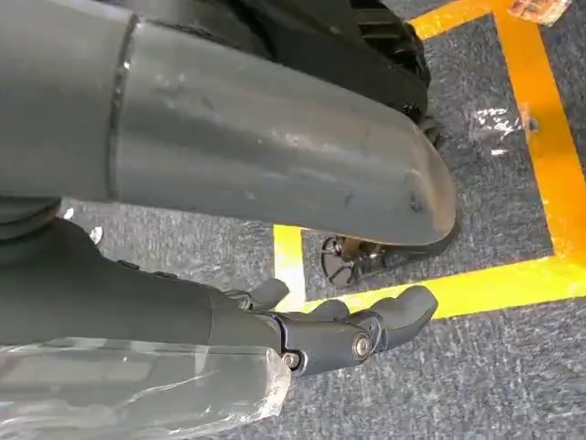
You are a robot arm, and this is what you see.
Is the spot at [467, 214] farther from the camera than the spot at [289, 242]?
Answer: no
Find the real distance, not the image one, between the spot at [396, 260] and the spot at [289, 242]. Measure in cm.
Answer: 22.8 centimeters
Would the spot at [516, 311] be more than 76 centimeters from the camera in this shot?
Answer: no
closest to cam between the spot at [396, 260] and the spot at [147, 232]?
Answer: the spot at [396, 260]
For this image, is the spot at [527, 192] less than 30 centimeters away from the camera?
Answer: no
